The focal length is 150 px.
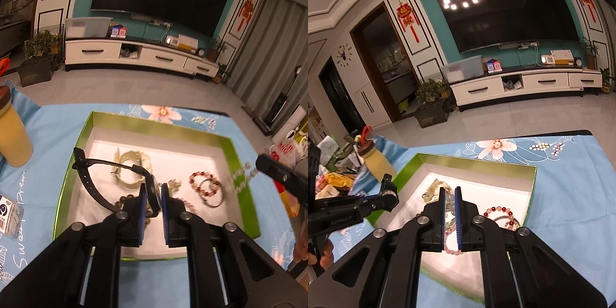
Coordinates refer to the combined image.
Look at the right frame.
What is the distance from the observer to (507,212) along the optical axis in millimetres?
235

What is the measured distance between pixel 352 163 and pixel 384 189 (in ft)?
1.334

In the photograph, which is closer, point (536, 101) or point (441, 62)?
point (536, 101)

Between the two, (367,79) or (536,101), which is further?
(367,79)

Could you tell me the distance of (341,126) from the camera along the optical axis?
277.1 centimetres

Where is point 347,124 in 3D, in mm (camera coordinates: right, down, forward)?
(-2955, -776, 2894)

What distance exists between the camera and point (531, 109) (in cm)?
138.2

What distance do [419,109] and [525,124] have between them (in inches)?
50.57

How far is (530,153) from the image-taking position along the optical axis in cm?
33.5

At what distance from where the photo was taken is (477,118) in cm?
156.2

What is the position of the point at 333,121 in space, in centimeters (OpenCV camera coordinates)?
(-320.6, -83.0, 254.2)

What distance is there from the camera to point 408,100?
3.170m

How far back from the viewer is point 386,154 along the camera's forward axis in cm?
45.8

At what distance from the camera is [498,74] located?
1.397 meters

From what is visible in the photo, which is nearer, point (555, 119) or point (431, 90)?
point (555, 119)

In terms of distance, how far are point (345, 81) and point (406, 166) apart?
10.415 feet

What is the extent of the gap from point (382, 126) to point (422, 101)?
1.347 m
